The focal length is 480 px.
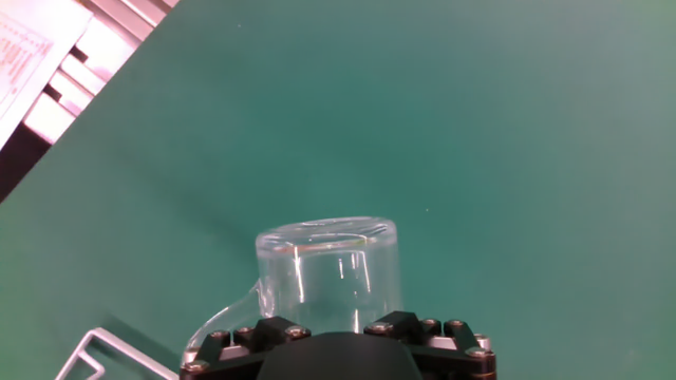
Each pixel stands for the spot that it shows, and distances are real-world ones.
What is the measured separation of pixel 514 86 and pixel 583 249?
0.536ft

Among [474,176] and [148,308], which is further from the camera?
[474,176]

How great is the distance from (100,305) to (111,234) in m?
0.060

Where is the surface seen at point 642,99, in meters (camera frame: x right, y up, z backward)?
(0.284, 0.092, -0.452)

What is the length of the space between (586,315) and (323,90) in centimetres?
31.5

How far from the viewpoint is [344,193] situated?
42.4 centimetres

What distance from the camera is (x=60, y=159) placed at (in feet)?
1.313

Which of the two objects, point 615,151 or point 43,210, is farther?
point 615,151

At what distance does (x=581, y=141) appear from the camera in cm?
44.5

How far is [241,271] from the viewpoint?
0.413 metres

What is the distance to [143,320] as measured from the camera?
40.4 cm

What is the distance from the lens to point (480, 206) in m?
0.434

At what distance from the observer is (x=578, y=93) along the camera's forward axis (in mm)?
446

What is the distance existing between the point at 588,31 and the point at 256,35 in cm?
30.9

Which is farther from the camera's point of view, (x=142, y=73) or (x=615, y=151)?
(x=615, y=151)

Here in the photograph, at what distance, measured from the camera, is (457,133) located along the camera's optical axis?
0.435m

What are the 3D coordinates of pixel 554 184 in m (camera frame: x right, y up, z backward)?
(0.195, 0.012, -0.441)

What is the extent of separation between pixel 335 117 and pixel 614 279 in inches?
11.68

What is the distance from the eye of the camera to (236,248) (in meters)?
0.413

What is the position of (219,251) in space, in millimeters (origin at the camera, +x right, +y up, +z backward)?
(-106, -48, -412)

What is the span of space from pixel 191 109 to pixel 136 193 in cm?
8.6
